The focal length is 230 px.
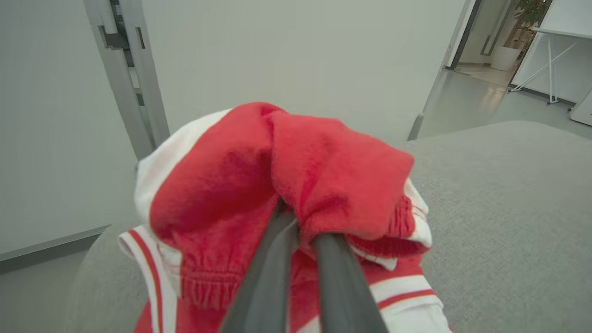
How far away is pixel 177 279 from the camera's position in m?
0.096

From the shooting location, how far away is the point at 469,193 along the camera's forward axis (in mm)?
278

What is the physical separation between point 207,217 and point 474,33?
4184 mm

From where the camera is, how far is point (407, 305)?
0.111 metres

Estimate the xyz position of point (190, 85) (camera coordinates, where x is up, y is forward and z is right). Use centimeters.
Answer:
(17.1, 47.5, -22.1)

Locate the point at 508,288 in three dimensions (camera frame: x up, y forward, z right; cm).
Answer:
(-10.0, 17.6, 17.4)

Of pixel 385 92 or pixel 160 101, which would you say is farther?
pixel 385 92

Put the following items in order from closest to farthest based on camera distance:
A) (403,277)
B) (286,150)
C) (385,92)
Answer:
(286,150) → (403,277) → (385,92)

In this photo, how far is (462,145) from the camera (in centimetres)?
39.9

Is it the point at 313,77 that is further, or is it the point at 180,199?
the point at 313,77

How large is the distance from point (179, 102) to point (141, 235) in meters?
0.418

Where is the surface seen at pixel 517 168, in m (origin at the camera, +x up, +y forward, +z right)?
(-0.002, 0.340, 0.347)

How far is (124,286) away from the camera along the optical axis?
177 millimetres

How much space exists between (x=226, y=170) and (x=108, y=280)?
186mm

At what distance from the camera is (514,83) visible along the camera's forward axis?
2533 millimetres

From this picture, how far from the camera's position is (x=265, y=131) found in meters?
0.096

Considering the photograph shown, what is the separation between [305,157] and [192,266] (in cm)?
6.5

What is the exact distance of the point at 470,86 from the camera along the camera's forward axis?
97.61 inches

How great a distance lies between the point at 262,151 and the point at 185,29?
18.07 inches

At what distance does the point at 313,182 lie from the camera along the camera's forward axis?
0.083 m

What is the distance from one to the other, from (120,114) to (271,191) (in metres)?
0.497

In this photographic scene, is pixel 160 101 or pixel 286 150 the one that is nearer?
pixel 286 150

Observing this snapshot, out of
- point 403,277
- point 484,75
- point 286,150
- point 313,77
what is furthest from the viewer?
point 484,75
